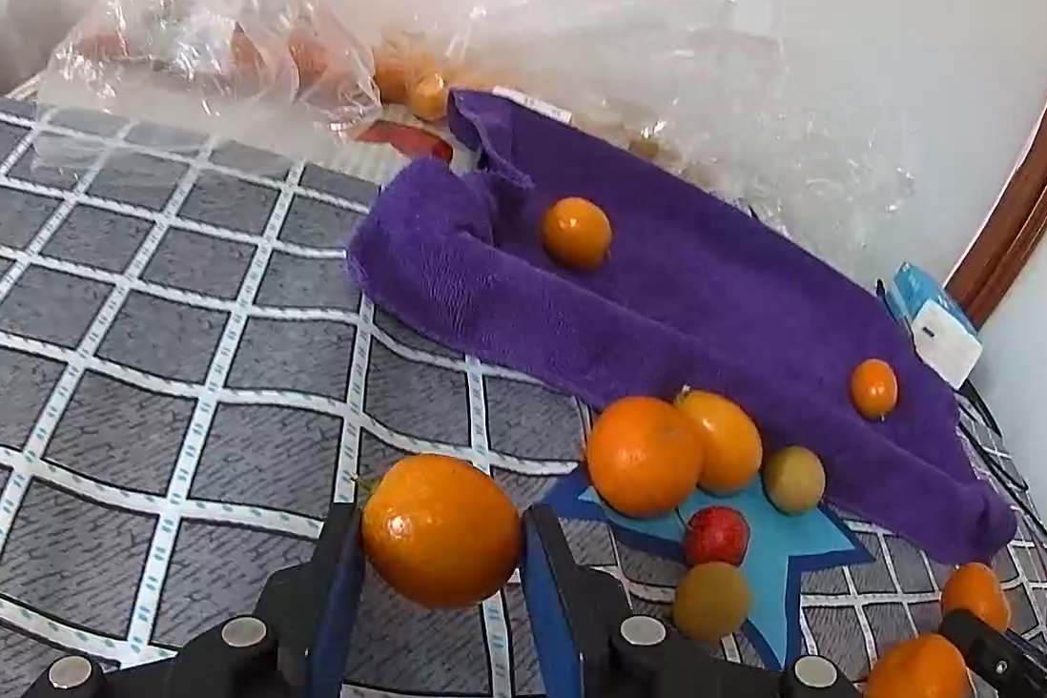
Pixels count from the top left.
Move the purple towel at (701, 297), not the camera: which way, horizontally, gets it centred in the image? left
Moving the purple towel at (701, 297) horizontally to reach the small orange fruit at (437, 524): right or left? left
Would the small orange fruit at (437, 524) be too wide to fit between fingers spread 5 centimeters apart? no
